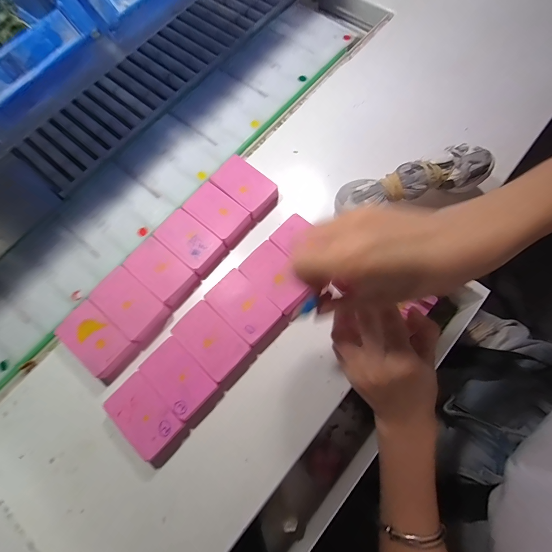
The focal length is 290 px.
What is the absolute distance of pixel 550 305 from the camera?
2.867ft

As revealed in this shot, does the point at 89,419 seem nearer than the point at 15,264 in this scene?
Yes

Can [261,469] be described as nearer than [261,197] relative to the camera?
Yes

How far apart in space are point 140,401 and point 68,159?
32.4 cm

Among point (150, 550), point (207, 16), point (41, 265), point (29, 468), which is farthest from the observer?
point (207, 16)

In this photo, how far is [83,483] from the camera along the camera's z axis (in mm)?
267

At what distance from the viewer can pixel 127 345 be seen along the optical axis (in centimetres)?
27.9

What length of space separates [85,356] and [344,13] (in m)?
0.591

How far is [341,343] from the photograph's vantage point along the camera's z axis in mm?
254

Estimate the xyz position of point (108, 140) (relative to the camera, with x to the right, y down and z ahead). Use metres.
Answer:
(-0.221, -0.178, 0.382)

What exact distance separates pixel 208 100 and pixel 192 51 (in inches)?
4.41

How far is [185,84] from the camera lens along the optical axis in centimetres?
39.9

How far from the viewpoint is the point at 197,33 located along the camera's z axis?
0.432 metres

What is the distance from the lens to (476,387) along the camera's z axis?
0.375 m

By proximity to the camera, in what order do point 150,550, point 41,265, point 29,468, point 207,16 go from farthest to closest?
point 207,16 > point 41,265 > point 29,468 > point 150,550

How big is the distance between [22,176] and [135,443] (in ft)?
1.193

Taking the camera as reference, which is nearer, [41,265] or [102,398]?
[102,398]

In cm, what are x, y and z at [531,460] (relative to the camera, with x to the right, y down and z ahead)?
(20.6, 14.8, 23.4)

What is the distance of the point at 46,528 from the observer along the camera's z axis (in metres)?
0.257

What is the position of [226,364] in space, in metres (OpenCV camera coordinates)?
(-0.047, 0.083, 0.272)

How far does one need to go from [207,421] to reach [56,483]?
0.482 ft

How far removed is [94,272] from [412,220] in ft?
1.036

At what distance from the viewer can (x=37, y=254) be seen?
1.072 feet
